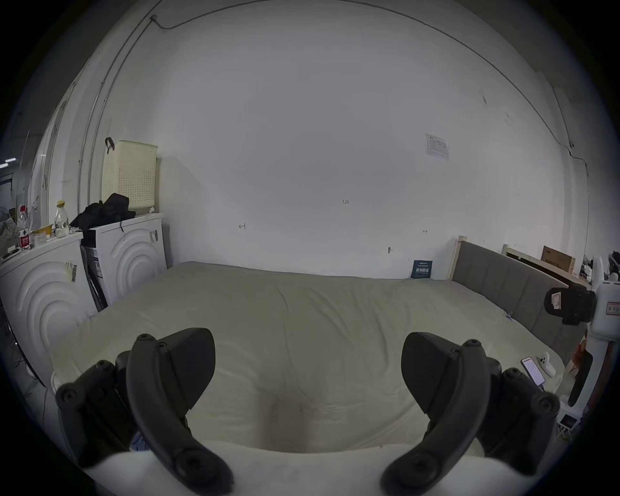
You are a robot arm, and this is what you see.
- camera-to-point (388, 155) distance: 102.0 cm
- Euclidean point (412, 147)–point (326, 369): 134.1 cm
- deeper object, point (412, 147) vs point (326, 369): point (412, 147)
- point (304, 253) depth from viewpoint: 116.6 cm
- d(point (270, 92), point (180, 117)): 72.4 cm
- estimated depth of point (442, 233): 114.3 cm
